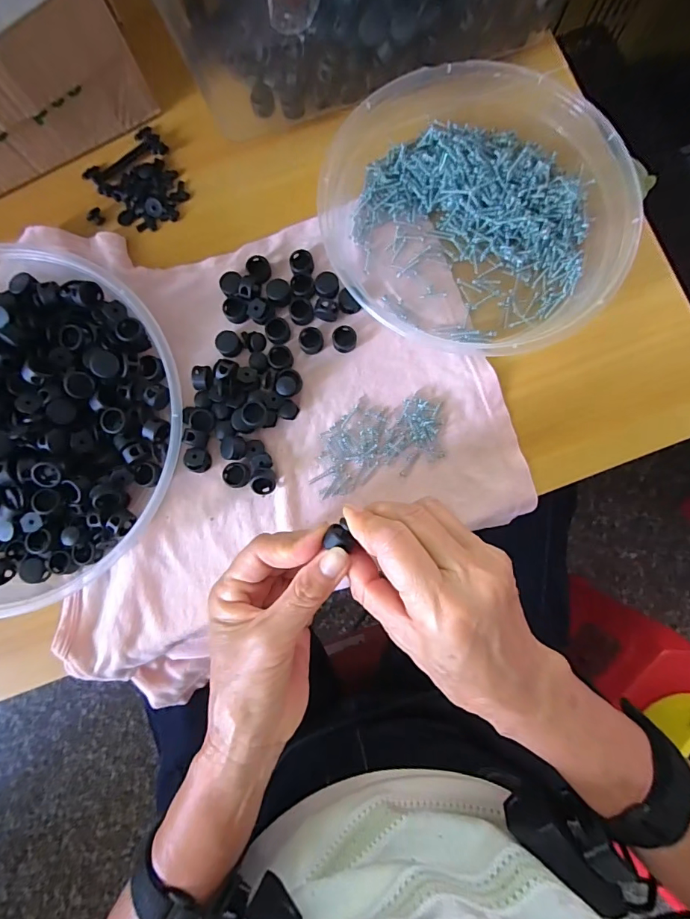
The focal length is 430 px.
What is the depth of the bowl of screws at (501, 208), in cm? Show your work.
Opposite edges: (318, 208), (644, 208)
Real size ≈ 22.6 cm
Apparent size = 644 - 318 = 326 px
Depth = focal length * real size / apparent size = 430 * 22.6 / 326 = 29.8 cm
